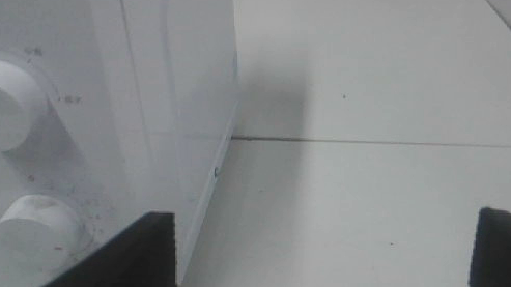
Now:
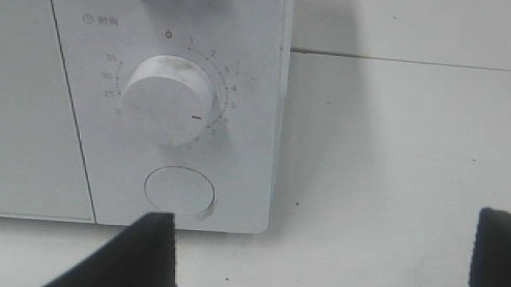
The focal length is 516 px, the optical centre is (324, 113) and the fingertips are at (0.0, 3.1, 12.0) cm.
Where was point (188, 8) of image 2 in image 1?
[43, 157]
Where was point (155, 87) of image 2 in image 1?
[16, 227]
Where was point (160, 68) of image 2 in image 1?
[22, 210]
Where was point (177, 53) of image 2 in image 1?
[42, 192]
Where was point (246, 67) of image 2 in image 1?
[104, 200]
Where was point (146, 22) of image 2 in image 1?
[11, 170]
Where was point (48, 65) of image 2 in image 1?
out of view
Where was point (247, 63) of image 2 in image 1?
[104, 196]
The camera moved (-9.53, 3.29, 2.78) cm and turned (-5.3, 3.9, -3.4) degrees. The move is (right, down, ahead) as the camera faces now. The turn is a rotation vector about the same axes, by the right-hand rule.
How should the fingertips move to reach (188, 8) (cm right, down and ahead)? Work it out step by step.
In image 1: (43, 157)
Lens distortion: small
Without the rotation = (43, 157) rotated by (5.3, -3.9, 3.4) degrees = (-4, 92)
Parallax in x = -4 − 188 = -192 px
Pixels from centre = -4 − 324 = -328 px
Depth = (focal length × move right − pixels from centre × move ahead) / parallax = (516 × (-9.53) − (-328) × 2.78) / (-192) = (-4917.48 − (-911.84)) / (-192) = -4005.64 / (-192) = 20.9 cm
Right of the camera = (x − centre x) × depth / focal length = (188 − 324) × 20.9 / 516 = -5.5 cm
Down from the camera = (y − centre y) × depth / focal length = (8 − 113) × 20.9 / 516 = -4.3 cm
Offset = (right, down, depth) − fingertips = (-5.5, -4.3, 20.9) − (0.0, 3.1, 12.0) = (-5.5, -7.4, 8.9) cm
Between the fingers? no
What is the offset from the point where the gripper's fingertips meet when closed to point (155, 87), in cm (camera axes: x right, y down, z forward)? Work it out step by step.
In image 1: (16, 227)
Lens distortion: small
Without the rotation = (16, 227) rotated by (5.3, -3.9, 3.4) degrees = (-34, 162)
Parallax in x = -34 − 155 = -189 px
Pixels from centre = -34 − 324 = -358 px
Depth = (focal length × move right − pixels from centre × move ahead) / parallax = (516 × (-9.53) − (-358) × 2.78) / (-189) = (-4917.48 − (-995.24)) / (-189) = -3922.24 / (-189) = 20.8 cm
Right of the camera = (x − centre x) × depth / focal length = (155 − 324) × 20.8 / 516 = -6.8 cm
Down from the camera = (y − centre y) × depth / focal length = (87 − 113) × 20.8 / 516 = -1.0 cm
Offset = (right, down, depth) − fingertips = (-6.8, -1.0, 20.8) − (0.0, 3.1, 12.0) = (-6.8, -4.1, 8.8) cm
Between the fingers? no
